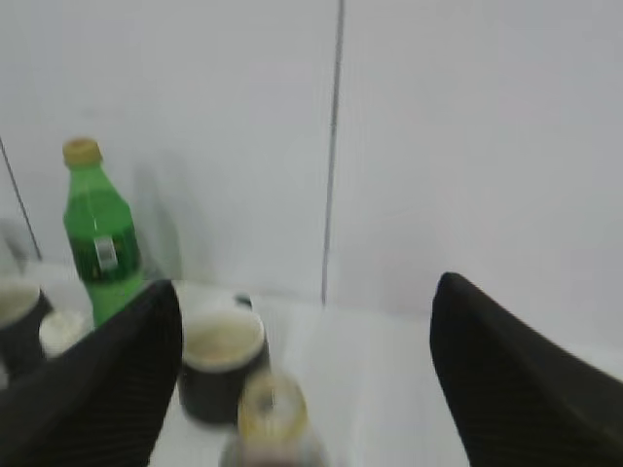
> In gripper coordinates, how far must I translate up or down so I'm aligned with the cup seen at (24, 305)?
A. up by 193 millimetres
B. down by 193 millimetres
B.
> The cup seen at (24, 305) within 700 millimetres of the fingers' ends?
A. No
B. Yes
B.
